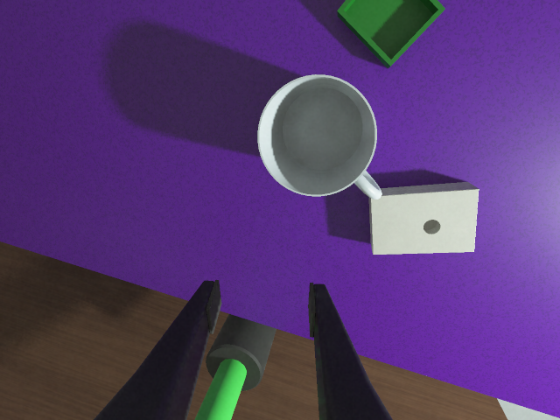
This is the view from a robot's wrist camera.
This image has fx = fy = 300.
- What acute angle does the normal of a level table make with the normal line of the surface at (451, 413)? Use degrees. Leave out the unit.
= 90
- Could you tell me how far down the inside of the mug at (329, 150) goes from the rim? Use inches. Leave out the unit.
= 3.2
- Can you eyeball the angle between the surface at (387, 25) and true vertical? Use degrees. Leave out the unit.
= 90
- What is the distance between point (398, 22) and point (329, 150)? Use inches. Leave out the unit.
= 5.2
